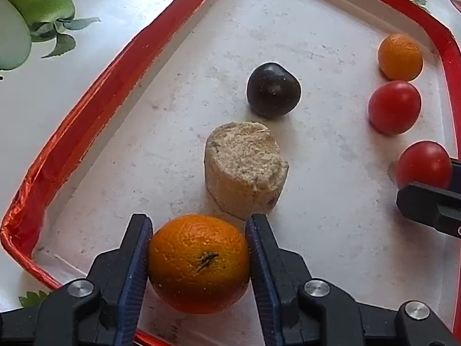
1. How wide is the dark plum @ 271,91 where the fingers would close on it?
Around 1.1in
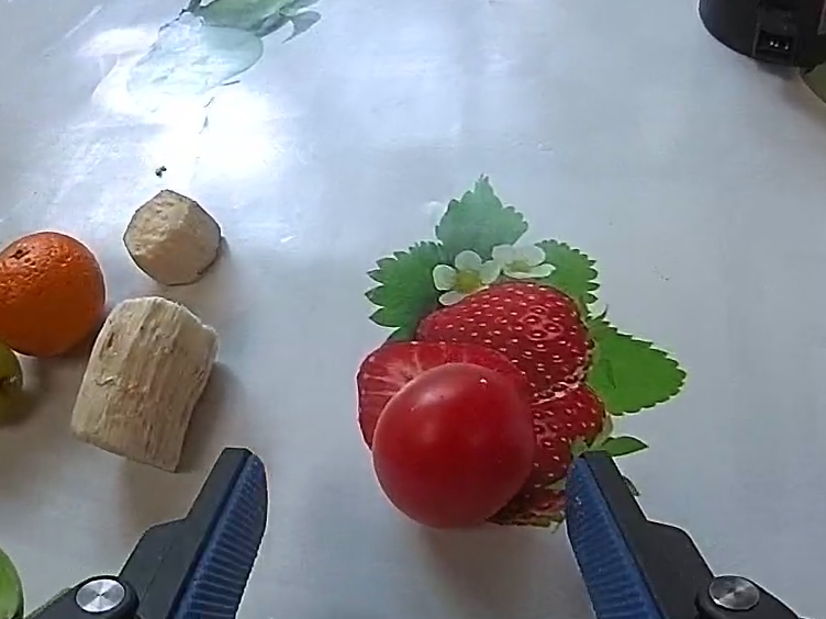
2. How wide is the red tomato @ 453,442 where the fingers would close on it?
Around 1.3in
